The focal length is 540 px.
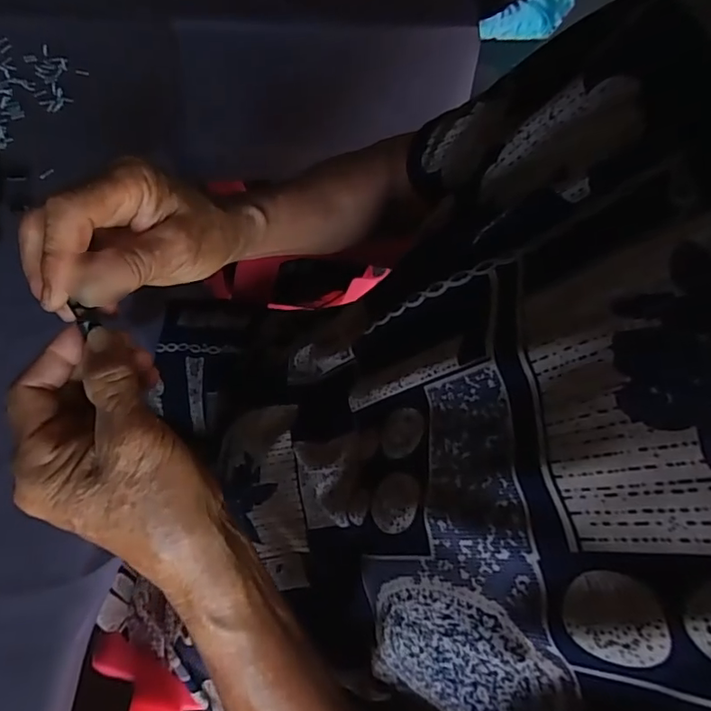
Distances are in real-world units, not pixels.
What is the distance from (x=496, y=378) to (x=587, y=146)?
0.377 feet

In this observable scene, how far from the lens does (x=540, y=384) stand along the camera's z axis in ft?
0.772

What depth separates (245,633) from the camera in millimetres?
226

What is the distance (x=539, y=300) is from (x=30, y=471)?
8.58 inches

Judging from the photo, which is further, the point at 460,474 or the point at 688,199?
the point at 460,474

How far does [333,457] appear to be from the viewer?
1.114 feet

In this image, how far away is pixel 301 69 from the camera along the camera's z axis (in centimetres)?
61.7

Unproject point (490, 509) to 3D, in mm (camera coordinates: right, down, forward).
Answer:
(50, 59, 242)

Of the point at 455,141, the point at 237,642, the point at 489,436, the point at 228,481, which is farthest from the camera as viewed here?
the point at 228,481

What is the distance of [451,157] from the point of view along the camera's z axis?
350mm

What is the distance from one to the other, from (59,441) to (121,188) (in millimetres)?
111

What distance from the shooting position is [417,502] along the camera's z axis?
268mm

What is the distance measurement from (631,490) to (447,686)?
0.121 meters

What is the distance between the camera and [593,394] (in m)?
0.215

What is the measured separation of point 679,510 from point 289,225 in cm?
23.6

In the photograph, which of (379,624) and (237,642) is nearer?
(237,642)

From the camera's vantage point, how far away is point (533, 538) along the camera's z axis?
23.1 centimetres

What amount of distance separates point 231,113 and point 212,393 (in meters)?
0.363

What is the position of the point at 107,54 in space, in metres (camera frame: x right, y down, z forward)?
(-0.284, -0.345, 0.541)

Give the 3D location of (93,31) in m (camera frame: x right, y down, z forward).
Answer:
(-0.298, -0.368, 0.529)

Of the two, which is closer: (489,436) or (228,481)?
(489,436)

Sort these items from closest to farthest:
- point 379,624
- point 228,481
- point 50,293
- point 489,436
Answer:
point 50,293, point 489,436, point 379,624, point 228,481

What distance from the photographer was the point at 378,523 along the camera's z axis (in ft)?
0.926
